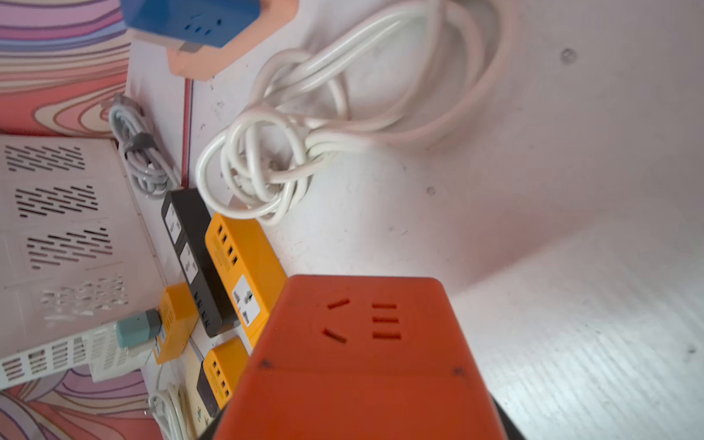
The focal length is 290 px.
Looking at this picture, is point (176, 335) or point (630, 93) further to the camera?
point (176, 335)

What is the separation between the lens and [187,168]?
36.8 centimetres

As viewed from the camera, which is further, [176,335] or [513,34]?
[176,335]

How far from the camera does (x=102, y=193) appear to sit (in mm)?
501

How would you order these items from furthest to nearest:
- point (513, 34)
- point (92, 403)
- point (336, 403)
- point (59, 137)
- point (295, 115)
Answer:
point (92, 403), point (59, 137), point (295, 115), point (513, 34), point (336, 403)

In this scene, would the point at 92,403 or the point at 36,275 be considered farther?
the point at 92,403

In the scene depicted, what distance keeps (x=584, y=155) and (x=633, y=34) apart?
4.1cm

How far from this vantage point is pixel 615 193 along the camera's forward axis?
111mm

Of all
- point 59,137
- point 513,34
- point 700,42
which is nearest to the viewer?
point 700,42

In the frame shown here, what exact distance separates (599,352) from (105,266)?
57.6 centimetres

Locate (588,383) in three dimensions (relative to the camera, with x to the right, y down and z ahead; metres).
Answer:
(0.104, 0.067, 0.125)

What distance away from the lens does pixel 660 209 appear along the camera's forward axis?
4.07 inches

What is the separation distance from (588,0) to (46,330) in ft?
1.902

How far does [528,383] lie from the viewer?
0.141 metres

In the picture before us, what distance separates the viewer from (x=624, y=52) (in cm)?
10.4

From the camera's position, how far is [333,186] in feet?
0.691

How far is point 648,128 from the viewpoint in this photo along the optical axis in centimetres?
10.3

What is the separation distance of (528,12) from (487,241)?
0.096m

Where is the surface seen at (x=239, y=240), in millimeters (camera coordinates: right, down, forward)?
(-98, 17, 259)

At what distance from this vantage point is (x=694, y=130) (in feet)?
0.313

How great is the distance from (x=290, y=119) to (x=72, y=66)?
48.6 cm

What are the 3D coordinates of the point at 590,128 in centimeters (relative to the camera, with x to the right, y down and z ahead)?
(9.6, -3.4, 11.3)

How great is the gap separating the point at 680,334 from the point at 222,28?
27.4 centimetres
